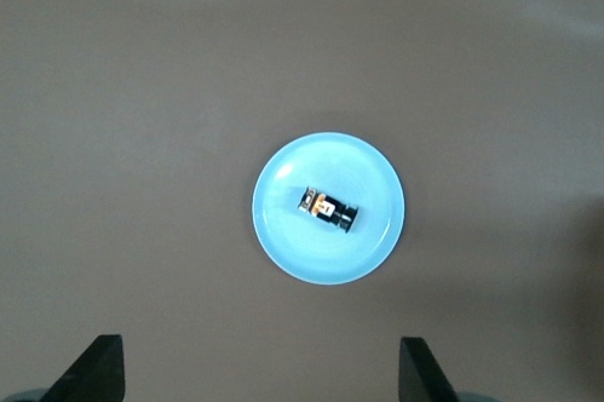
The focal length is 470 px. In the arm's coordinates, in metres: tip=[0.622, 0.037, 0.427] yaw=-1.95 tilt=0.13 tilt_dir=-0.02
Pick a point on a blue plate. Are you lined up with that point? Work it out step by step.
Blue plate: at (333, 162)
Going straight down, the gripper lands at: (299, 245)
Error right in the picture ≈ 0.045 m
Error up in the picture ≈ 0.103 m
Picture right, in the arm's axes = (cos(yaw), sin(yaw)) = (cos(-1.95), sin(-1.95)) = (-0.370, -0.929)
Picture up, in the arm's axes = (-sin(yaw), cos(yaw)) = (0.929, -0.370)
Move = error right · picture right + error up · picture up = 0.045 · (-0.370, -0.929) + 0.103 · (0.929, -0.370) = (0.079, -0.080) m
New position = tip + move = (0.622, 0.037) + (0.079, -0.080) = (0.701, -0.043) m
Distance to move = √(0.079² + (-0.080)²) = 0.112 m
Lined up (within 0.02 m)? 0.112 ≥ 0.02, so no
